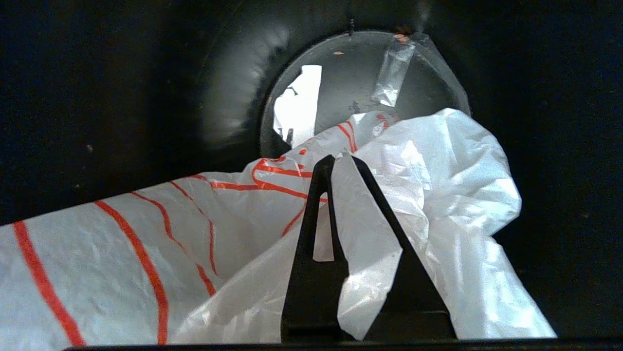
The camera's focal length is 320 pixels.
Operator: Tell me if the surface at (412, 205) is nearer to the camera than 7 cm. Yes or no?
Robot: no
Operator: Estimate depth: the surface at (433, 202). Answer in centimeters. A rough figure will do.
Robot: 14 cm
Operator: Work out how far the surface at (500, 189) is from the surface at (467, 156). Answer in centimeters. A rough figure will do.
Robot: 2 cm
Operator: What is the true 3D distance from the surface at (483, 248) to the surface at (412, 205)? Answer in centimeters. A rough figure will do.
Robot: 3 cm
Operator: I need to know if the surface at (413, 220) is closer than 30 cm to the camera. Yes or no?
Robot: yes
Operator: dist the surface at (433, 176) to the surface at (413, 220)? Answer in centimeters. A rough figure will do.
Robot: 3 cm
Operator: quick q: the surface at (467, 156) farther from cam than the surface at (483, 248)? Yes or no?
Robot: yes
Operator: The surface at (500, 189) is how far from the camera? Answer in centimeters. A rough figure will do.
Robot: 14 cm
